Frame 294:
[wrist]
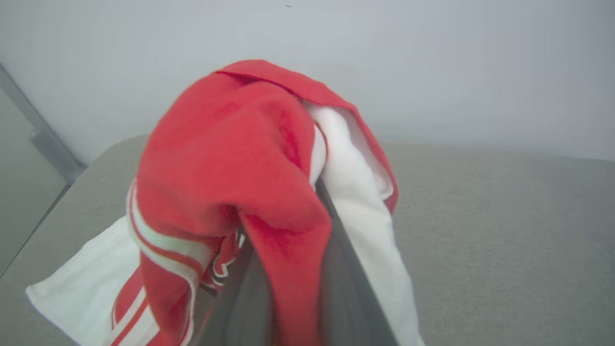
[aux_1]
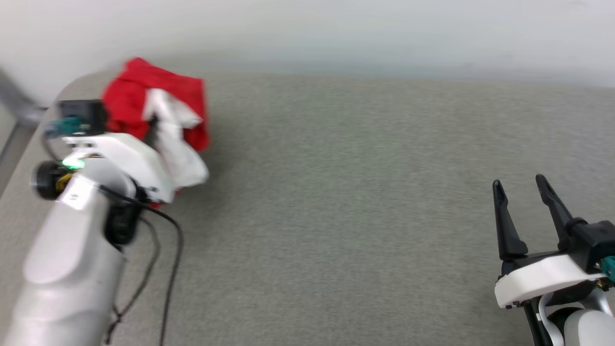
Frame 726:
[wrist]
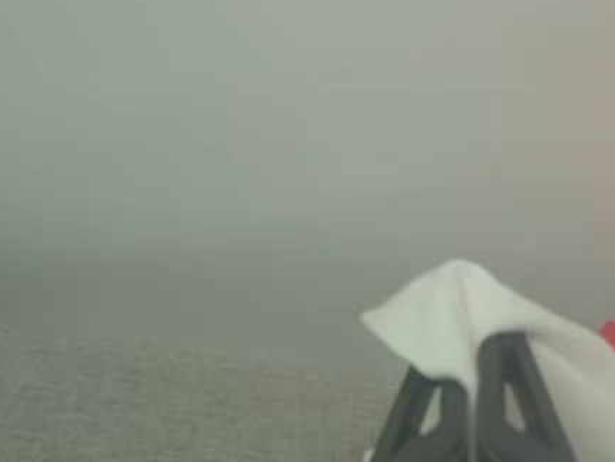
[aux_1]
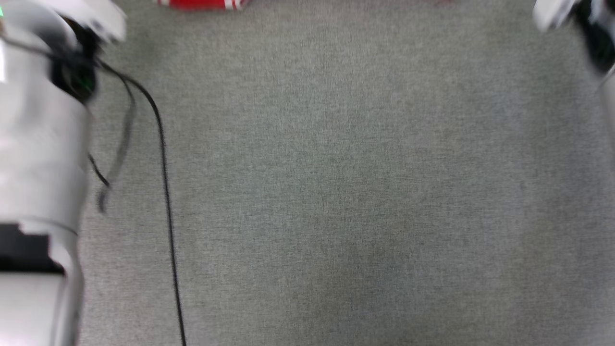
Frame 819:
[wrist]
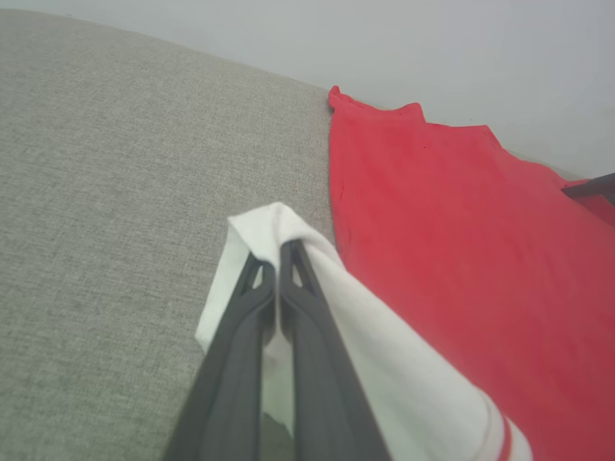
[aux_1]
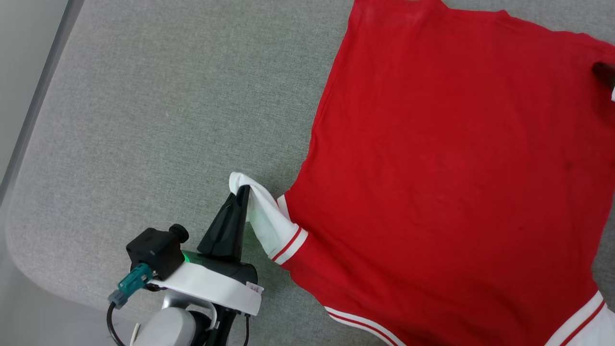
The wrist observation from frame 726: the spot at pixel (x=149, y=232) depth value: 396 mm
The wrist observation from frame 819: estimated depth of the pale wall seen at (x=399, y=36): 496 mm
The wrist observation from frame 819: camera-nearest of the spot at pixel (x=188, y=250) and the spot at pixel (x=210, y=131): the spot at pixel (x=188, y=250)
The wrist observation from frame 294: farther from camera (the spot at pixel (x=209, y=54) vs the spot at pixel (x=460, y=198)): the spot at pixel (x=209, y=54)
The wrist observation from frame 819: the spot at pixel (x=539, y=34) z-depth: 491 mm
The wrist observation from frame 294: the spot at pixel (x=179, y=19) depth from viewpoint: 413 mm
